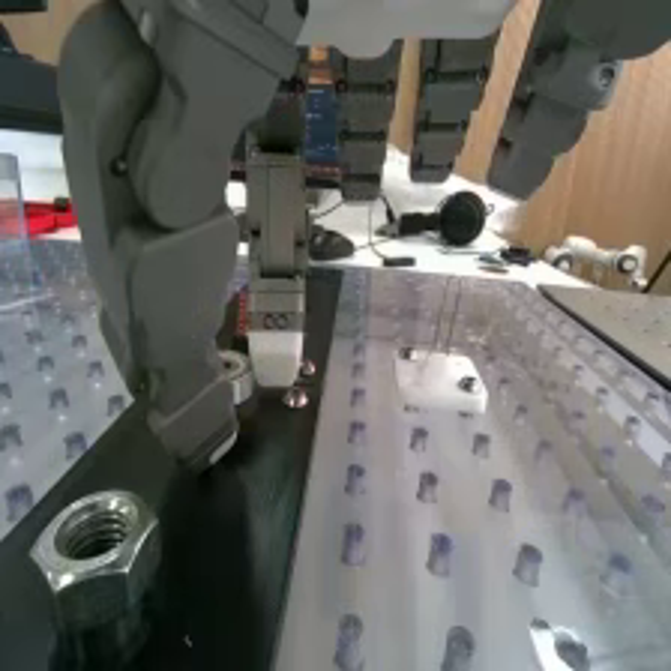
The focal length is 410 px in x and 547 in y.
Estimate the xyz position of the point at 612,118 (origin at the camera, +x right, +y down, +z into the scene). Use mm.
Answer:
(1567, -934, 2336)

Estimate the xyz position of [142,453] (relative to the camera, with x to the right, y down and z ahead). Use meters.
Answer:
(-0.061, 0.028, 0.125)

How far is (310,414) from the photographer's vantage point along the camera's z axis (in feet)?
0.498

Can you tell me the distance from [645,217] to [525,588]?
3022 mm

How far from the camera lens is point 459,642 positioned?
0.090 m

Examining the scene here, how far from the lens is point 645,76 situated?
7.492ft

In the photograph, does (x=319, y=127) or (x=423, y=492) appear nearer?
(x=423, y=492)

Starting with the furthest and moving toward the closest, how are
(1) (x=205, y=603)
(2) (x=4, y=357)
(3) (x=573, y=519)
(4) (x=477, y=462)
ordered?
(2) (x=4, y=357), (4) (x=477, y=462), (3) (x=573, y=519), (1) (x=205, y=603)

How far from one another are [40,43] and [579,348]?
2.972 metres

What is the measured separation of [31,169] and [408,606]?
4.383ft

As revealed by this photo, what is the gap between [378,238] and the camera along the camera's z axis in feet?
3.220

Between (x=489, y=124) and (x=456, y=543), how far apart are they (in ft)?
8.076

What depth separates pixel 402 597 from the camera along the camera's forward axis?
0.099 metres

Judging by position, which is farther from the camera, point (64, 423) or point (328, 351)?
point (328, 351)

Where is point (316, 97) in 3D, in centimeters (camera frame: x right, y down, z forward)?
(-5.6, -41.9, 96.1)

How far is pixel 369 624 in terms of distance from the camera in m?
0.092

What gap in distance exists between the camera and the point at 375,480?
13.5cm

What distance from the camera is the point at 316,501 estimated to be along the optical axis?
0.407ft

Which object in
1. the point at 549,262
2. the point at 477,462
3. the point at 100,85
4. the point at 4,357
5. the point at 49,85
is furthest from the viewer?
the point at 549,262

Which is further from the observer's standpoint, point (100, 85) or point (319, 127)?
point (319, 127)

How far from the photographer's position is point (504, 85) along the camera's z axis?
2.213 metres

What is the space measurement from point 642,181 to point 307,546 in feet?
9.881

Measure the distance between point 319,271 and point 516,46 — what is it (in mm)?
2355
